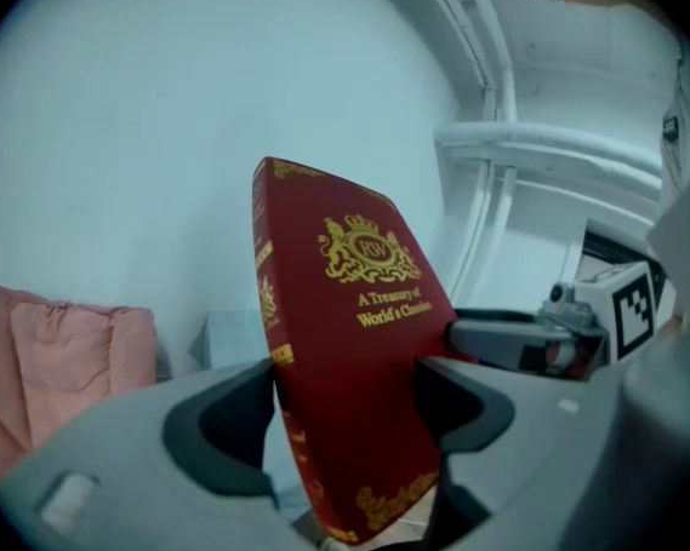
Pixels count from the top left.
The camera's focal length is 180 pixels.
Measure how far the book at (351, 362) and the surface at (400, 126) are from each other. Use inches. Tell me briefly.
Looks like 47.0 in.
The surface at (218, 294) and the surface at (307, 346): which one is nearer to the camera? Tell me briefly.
The surface at (307, 346), by the look of it.
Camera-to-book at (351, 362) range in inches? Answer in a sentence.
Its depth is about 3.1 in.
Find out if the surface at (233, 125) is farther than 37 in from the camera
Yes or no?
no
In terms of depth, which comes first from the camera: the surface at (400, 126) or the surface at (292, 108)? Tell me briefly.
The surface at (292, 108), it seems.
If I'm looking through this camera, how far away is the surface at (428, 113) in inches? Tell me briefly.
About 36.3 in.
